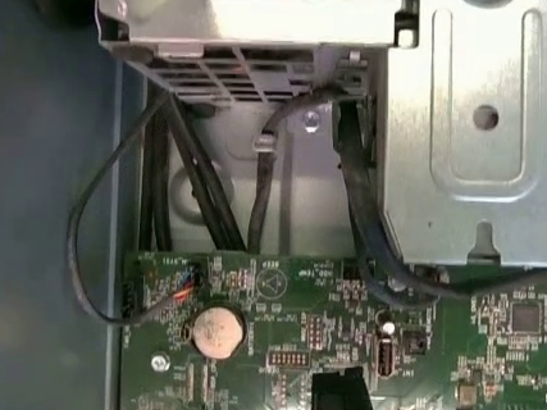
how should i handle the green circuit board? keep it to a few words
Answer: gently, by its edges
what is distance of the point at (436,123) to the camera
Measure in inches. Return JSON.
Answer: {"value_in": 4.7}
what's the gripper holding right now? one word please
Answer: nothing
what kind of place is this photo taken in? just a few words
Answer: inside an open computer case
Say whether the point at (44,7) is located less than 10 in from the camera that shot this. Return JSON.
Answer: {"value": true}
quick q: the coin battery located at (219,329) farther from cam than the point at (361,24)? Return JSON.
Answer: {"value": true}
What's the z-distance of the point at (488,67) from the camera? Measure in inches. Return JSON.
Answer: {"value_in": 4.7}
